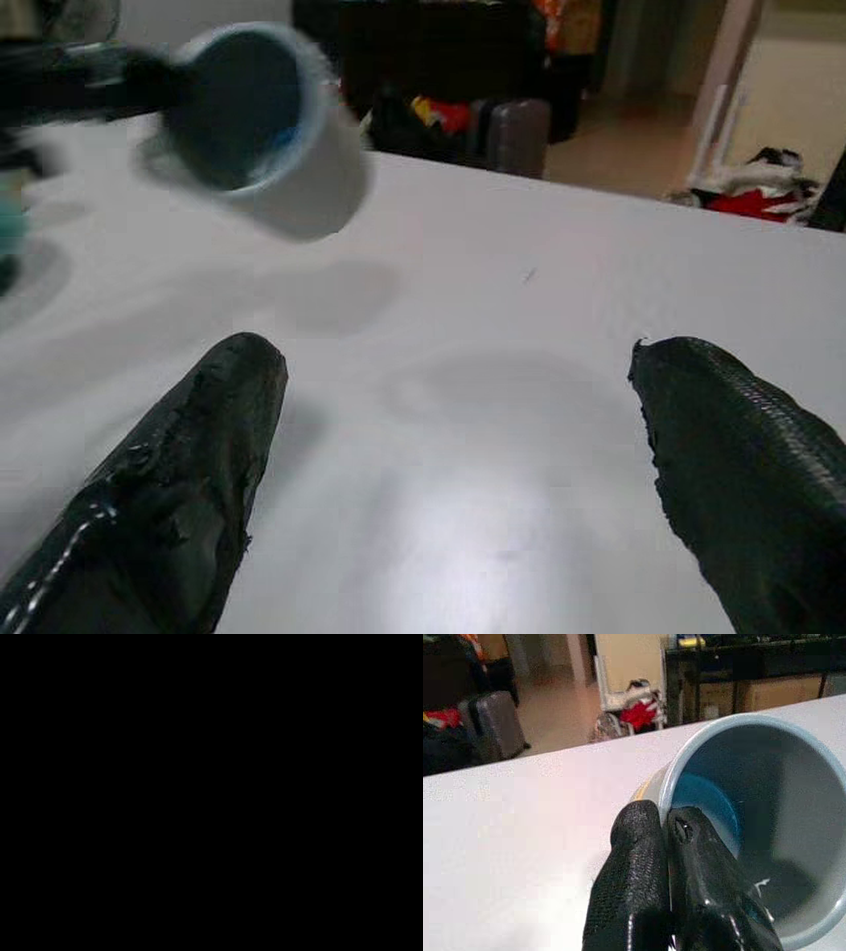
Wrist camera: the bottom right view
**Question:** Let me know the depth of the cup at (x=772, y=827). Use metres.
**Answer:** 0.137 m.

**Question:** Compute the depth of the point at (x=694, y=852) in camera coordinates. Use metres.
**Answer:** 0.069 m.

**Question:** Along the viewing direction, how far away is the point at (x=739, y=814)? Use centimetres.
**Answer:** 15.6 cm.

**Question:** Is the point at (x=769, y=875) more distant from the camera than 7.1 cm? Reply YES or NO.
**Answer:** YES.

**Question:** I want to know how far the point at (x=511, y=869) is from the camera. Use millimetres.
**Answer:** 315 mm.

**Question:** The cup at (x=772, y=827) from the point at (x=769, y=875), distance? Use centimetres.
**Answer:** 2.1 cm.

